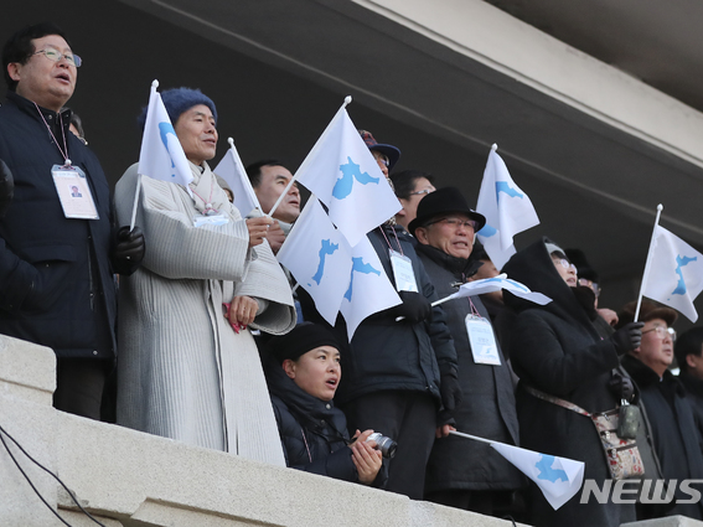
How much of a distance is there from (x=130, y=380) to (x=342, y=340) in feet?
6.44

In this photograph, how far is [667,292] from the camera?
528 inches

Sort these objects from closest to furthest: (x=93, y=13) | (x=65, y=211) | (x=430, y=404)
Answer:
(x=65, y=211) → (x=430, y=404) → (x=93, y=13)

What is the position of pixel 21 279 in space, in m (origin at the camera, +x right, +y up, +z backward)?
(-1.01, -0.05, -7.80)

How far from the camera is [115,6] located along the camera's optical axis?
53.0 feet

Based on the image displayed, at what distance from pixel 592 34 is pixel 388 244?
22.6 ft

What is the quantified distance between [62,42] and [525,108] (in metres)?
8.35

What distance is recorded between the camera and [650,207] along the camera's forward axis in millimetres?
20117

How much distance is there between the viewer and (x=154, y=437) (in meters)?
7.26

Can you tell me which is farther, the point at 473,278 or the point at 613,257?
the point at 613,257

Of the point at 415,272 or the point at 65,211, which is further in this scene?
the point at 415,272

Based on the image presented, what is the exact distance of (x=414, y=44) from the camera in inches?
597

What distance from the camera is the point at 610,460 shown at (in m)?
11.2

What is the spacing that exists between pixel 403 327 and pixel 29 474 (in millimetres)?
3645

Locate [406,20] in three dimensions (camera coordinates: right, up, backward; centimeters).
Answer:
(32, 141, -1471)

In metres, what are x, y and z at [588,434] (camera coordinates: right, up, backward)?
(1.05, -0.76, -11.25)

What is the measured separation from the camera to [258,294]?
893 centimetres

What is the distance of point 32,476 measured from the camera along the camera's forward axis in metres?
6.70

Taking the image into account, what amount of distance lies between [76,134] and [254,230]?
1060 millimetres

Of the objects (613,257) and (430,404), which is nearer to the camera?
(430,404)

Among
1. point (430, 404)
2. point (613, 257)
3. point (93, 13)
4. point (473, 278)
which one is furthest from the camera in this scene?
point (613, 257)

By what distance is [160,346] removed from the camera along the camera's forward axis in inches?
329

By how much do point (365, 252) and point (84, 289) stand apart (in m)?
2.28
